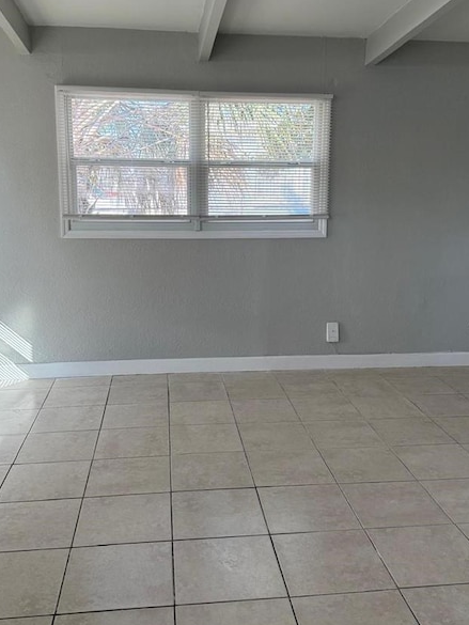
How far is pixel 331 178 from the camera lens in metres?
3.80

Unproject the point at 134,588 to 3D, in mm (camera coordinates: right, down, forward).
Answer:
(-327, 895, 1874)

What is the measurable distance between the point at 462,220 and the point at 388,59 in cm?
127

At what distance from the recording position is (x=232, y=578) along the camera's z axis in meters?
1.91

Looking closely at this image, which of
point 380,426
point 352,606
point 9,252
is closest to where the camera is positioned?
point 352,606

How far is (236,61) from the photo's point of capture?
361cm

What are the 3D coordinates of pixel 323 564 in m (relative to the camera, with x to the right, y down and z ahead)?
(0.31, 0.87, 1.98)

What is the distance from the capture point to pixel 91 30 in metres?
3.48

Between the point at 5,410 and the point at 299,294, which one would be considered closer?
the point at 5,410

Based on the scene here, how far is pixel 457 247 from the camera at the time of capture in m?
4.00

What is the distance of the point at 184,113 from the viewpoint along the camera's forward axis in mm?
3620

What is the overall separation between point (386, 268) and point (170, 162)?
1719mm

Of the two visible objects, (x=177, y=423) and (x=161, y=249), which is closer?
(x=177, y=423)

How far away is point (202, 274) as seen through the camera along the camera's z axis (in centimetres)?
385

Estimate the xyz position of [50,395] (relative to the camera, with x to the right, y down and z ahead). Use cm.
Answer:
(-116, 52, 354)

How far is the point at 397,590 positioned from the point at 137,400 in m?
2.00

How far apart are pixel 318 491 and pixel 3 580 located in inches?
49.4

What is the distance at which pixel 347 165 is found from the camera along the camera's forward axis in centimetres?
380

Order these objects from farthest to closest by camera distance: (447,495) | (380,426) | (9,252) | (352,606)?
1. (9,252)
2. (380,426)
3. (447,495)
4. (352,606)

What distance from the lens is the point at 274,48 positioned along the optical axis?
362 centimetres

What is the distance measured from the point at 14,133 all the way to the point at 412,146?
107 inches

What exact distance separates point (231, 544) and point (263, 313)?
2.07m
